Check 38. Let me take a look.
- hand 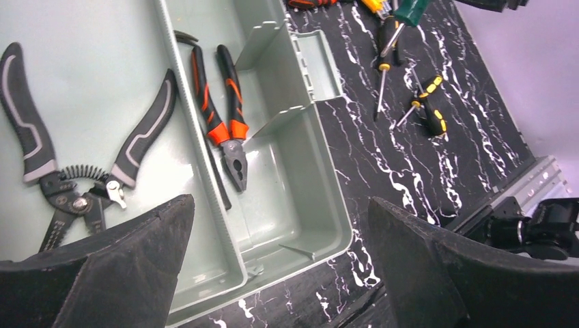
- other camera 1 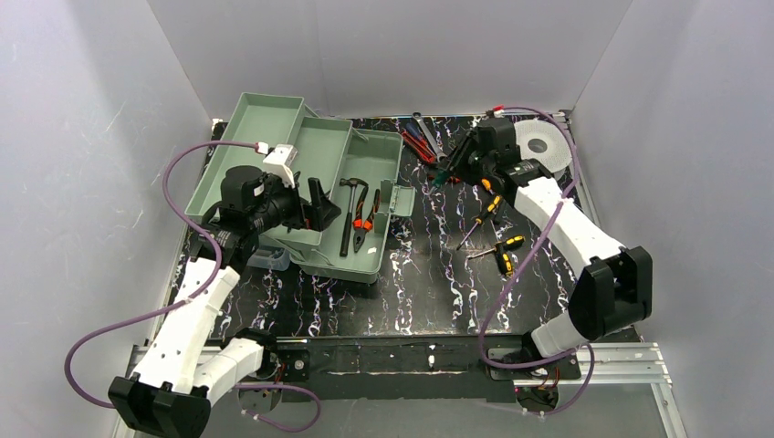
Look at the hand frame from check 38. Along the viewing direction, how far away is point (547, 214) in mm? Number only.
454
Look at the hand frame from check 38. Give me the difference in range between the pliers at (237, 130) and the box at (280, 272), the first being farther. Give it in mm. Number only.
90
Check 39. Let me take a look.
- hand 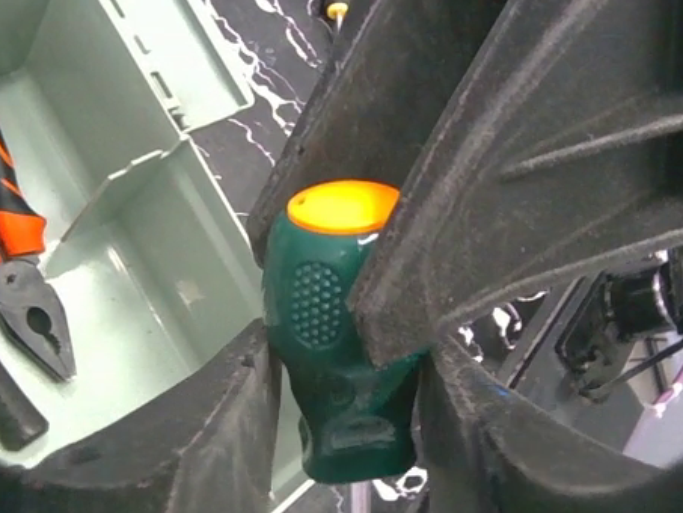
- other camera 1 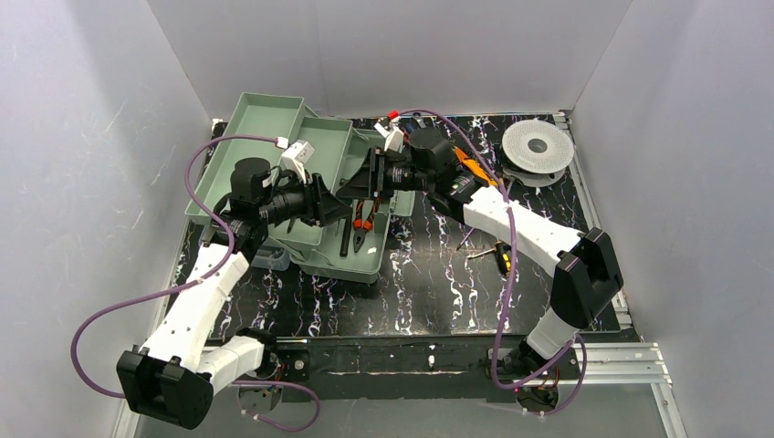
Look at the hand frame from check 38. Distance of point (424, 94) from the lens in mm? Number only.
517
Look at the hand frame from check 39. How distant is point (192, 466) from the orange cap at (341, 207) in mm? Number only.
56
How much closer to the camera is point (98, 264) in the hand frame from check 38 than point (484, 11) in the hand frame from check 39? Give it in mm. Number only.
58
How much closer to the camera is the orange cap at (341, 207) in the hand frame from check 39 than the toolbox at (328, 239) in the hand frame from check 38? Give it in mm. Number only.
223
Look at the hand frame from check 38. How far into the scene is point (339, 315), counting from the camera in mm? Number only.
411
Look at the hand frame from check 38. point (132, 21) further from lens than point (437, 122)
No.
